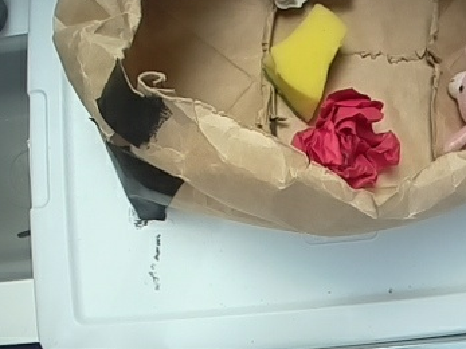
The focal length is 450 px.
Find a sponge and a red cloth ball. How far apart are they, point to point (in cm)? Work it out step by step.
Sponge: pixel (306, 58), depth ≈ 26.4 cm
Red cloth ball: pixel (349, 137), depth ≈ 24.5 cm
Difference across the image ≈ 5.6 cm
Depth difference = 26.4 - 24.5 = 1.9 cm
Distance = sqrt(difference across the image^2 + depth difference^2) = sqrt(5.6^2 + 1.9^2) = 5.9 cm
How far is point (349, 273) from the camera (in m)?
0.289
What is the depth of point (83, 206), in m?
0.298
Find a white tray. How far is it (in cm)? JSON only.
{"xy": [337, 279], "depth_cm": 28.9}
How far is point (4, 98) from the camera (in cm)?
31.8
